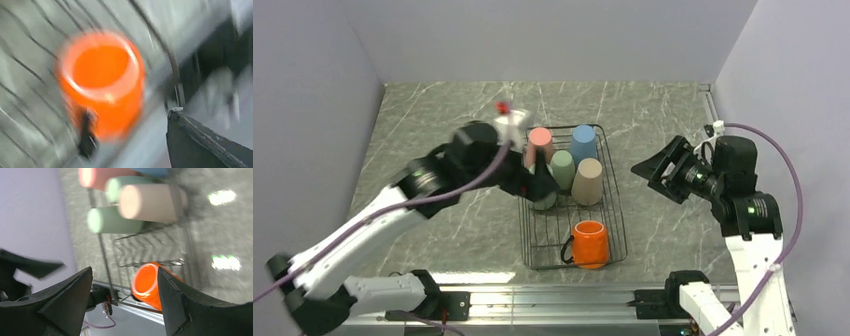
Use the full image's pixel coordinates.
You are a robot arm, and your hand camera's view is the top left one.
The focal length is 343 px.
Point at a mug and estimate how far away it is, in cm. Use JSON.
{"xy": [101, 76], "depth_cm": 33.5}
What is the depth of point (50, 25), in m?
0.454
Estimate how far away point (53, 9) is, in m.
0.458
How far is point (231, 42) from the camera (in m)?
0.466
